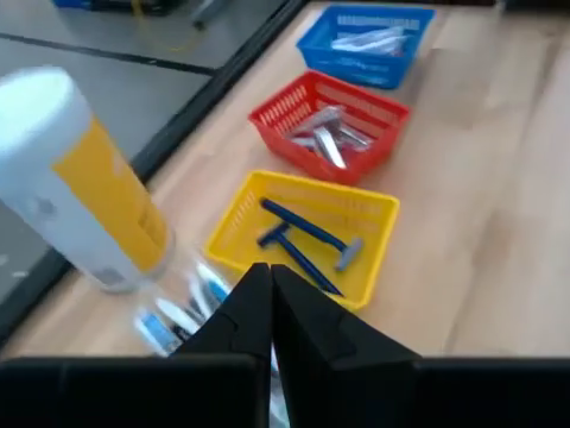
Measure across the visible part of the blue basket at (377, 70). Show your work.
True span ≈ 15.7 cm
Edges: (297, 45), (417, 48)
Span in pixels = √((417 − 297)² + (48 − 45)²) = 120 px
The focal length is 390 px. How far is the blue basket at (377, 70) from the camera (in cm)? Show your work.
Distance = focal length × true span ÷ span in pixels = 390 × 15.7 ÷ 120 = 51.0 cm
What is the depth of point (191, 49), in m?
2.430
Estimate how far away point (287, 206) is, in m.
0.419
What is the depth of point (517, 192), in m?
0.387
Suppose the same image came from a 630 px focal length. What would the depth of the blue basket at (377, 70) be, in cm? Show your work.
Distance = focal length × true span ÷ span in pixels = 630 × 15.7 ÷ 120 = 82.4 cm
